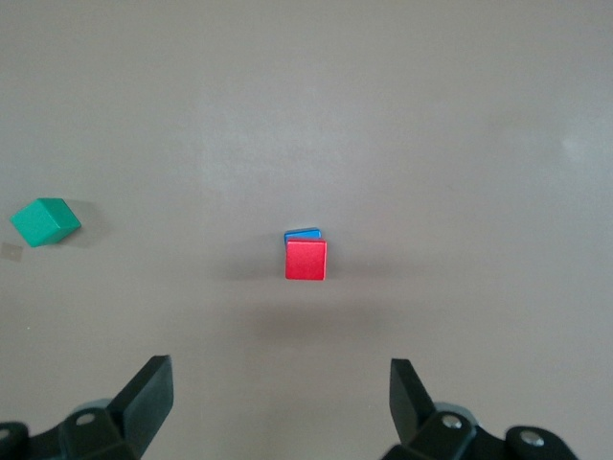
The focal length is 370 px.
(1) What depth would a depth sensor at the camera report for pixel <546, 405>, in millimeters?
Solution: 595
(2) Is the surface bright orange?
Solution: No, it's grayish beige.
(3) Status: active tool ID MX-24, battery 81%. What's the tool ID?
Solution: The tool ID is MX-24.
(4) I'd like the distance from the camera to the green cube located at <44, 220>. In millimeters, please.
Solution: 487
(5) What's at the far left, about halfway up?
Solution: A green block.
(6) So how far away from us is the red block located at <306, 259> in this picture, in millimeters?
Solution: 457
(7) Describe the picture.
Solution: Two black gripper fingers reach in from the bottom over a plain surface with a green block on the left and red and blue blocks near the middle.
